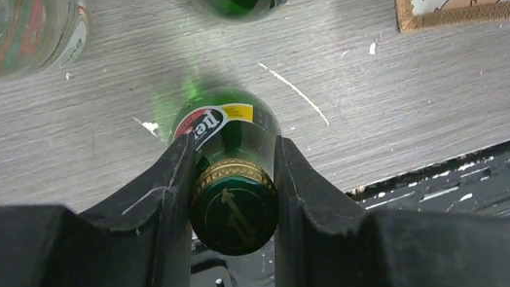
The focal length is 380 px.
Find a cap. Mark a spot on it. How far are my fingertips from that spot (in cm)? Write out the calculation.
Where the fingertips would meet: at (232, 144), depth ≈ 14.9 cm
Cap: at (235, 194), depth ≈ 9.3 cm
Ahead = object depth - fingertip depth = 9.3 - 14.9 = -5.6 cm
Right of the fingertips ≈ 0.1 cm
Down from the fingertips ≈ 0.6 cm
Total distance = sqrt(ahead^2 + right^2 + down^2) = sqrt((-5.6)^2 + 0.1^2 + 0.6^2) = 5.6 cm
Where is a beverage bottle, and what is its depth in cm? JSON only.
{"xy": [6, 18], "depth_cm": 14.8}
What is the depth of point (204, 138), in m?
0.149
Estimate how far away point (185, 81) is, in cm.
29.2
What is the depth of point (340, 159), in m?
0.325
